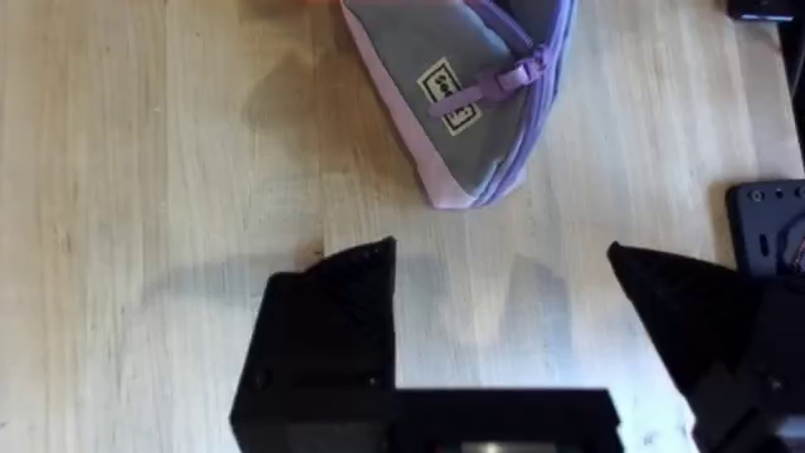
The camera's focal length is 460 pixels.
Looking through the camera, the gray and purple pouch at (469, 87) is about 10 in away.
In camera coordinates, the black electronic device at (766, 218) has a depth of 13 in.
